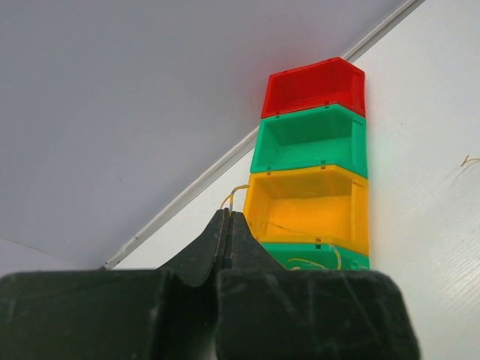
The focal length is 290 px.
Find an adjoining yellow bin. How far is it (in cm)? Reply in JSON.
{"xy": [313, 205], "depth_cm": 49.1}
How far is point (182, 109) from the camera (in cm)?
55.0
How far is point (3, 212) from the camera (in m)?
0.494
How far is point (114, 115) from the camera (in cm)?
49.3
